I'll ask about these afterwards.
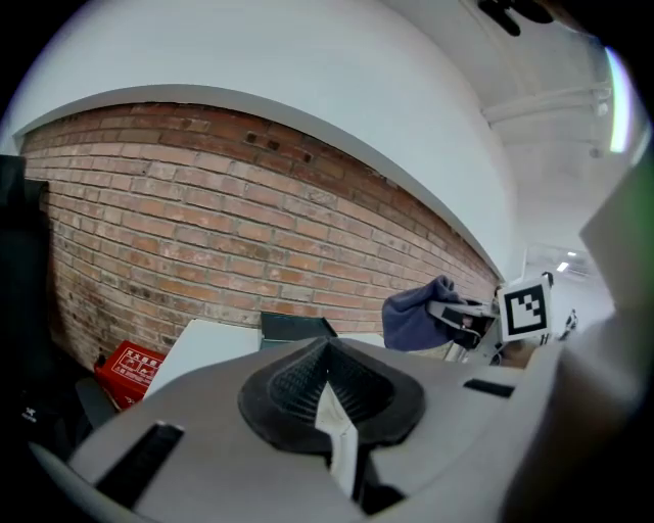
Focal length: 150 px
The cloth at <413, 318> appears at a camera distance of twenty-five centimetres.
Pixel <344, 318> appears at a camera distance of sixty-four centimetres.
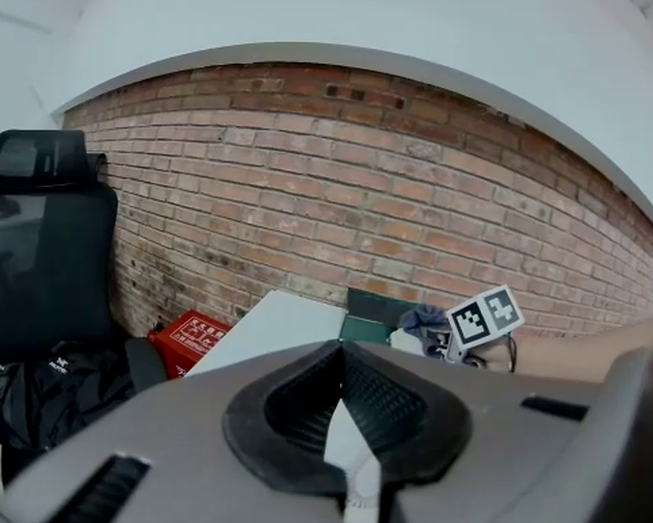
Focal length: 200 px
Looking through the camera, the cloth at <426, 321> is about thirty-eight centimetres away.
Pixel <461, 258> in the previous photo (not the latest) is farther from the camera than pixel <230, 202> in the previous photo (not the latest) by fifty-three centimetres.
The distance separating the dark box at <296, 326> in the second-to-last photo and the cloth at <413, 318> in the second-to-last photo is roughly thirty-seven centimetres.
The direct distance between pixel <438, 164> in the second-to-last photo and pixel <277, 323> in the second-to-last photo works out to eighty-eight centimetres.
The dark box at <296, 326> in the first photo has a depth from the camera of forty-nine centimetres.
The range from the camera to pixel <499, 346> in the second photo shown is twenty-three centimetres.
